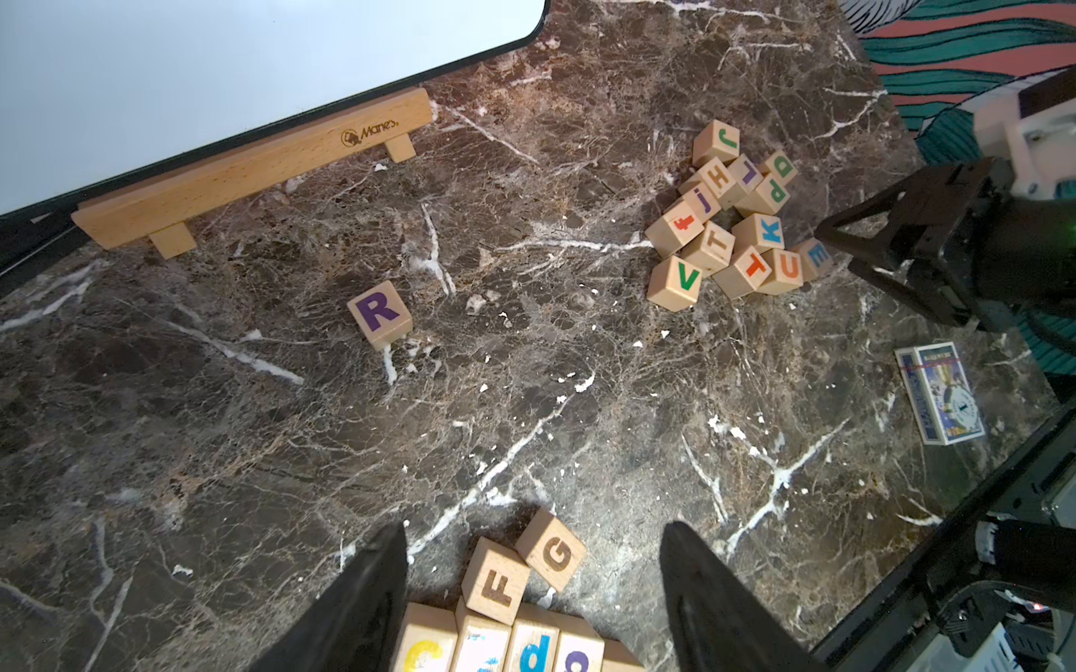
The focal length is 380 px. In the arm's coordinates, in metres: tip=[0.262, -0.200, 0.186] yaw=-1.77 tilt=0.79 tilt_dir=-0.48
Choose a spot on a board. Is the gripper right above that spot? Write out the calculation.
Board: at (174, 70)
Spot straight below the gripper: (459, 479)
Gap right in the picture: about -0.154 m
Gap up in the picture: about 0.184 m
Picture right, in the arm's axes = (cos(yaw), sin(yaw)) = (cos(-1.77), sin(-1.77)) = (-0.198, -0.980)
Picture up, in the arm's axes = (-sin(yaw), cos(yaw)) = (0.980, -0.198)
Move = gap right * picture right + gap up * picture up = -0.154 * (-0.198, -0.980) + 0.184 * (0.980, -0.198) = (0.211, 0.114) m
New position = tip + move = (0.262, -0.200) + (0.211, 0.114) = (0.473, -0.086) m
Distance to move = sqrt(0.211^2 + 0.114^2) = 0.240 m
Lined up (within 0.02 m)? 0.240 >= 0.02, so no
